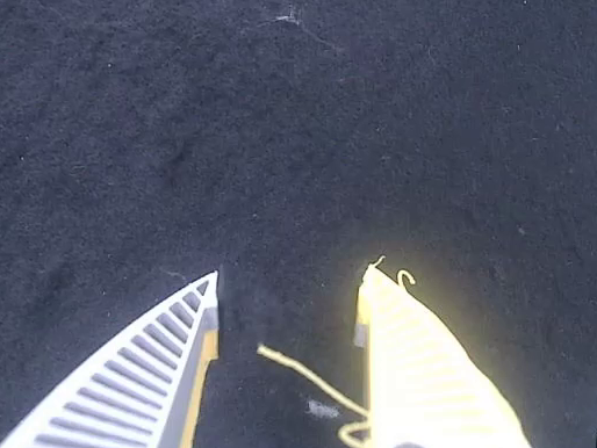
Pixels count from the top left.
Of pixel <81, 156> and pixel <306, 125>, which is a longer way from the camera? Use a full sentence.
Comparing pixel <81, 156> with pixel <306, 125>, the object at greater depth is pixel <306, 125>.
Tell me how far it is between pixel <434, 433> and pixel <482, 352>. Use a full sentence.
The straight-line distance between pixel <434, 433> and pixel <482, 352> is 18.0 cm.
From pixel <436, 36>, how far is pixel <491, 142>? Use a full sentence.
The Euclidean distance from pixel <436, 36> to pixel <491, 142> measures 6.7 cm.
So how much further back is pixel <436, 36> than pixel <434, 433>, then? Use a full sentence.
Depth-wise, pixel <436, 36> exceeds pixel <434, 433> by 21.2 cm.
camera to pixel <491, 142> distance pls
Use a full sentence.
The distance between the camera and pixel <491, 142> comes out to 28.6 cm.
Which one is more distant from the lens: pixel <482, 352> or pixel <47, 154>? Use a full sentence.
Comparing how far pixel <482, 352> and pixel <47, 154> are from the camera, the farther is pixel <482, 352>.
